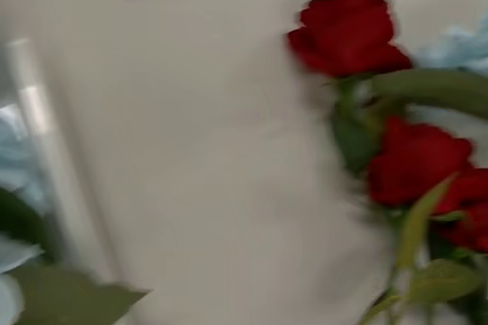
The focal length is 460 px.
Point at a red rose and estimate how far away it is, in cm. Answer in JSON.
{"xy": [355, 32], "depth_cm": 32.3}
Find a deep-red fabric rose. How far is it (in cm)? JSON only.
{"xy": [407, 164], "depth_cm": 31.8}
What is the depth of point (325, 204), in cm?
35.6
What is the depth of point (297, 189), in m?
0.351
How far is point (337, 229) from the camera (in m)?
0.355
